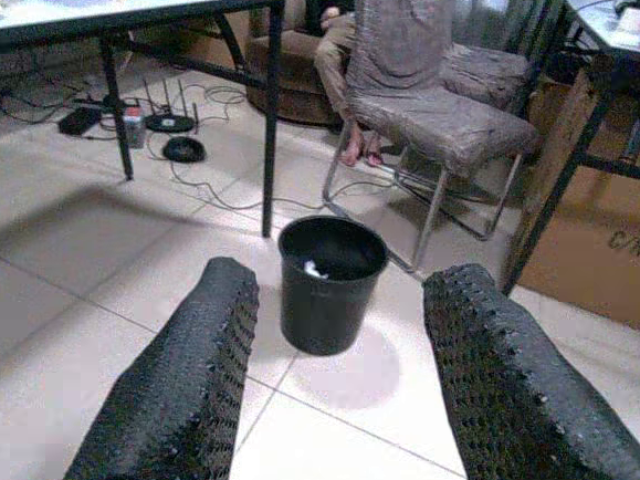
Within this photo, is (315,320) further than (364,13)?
No

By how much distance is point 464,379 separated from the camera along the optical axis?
81mm

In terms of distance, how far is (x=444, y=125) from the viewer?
117.1 cm

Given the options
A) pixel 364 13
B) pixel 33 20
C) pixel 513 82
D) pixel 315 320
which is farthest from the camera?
pixel 513 82

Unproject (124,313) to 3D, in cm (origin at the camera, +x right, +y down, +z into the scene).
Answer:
(-47.1, 17.7, 106.7)

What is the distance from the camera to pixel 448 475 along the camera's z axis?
86.1 centimetres

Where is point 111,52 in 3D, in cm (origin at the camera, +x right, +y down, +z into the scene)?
(-60.1, -53.9, 128.0)

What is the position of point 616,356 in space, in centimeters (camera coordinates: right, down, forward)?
(75.5, 29.8, 115.5)

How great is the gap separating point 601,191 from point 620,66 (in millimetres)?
354

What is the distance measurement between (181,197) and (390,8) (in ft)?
2.831

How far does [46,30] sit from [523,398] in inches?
24.90

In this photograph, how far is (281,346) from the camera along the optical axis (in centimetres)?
104.5

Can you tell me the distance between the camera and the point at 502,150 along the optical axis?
1.205 meters

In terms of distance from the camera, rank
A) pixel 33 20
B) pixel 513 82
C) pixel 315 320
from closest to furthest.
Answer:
1. pixel 33 20
2. pixel 315 320
3. pixel 513 82

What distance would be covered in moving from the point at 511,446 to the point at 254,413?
92.2cm

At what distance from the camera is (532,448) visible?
6.1 centimetres

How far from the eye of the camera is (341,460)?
0.857 metres

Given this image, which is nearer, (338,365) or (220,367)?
(220,367)

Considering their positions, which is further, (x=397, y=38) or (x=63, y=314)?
(x=397, y=38)

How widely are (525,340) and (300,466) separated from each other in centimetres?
87.8

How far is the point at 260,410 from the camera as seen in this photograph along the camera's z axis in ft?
3.012

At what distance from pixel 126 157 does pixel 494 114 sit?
1165 millimetres

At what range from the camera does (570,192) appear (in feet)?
3.727
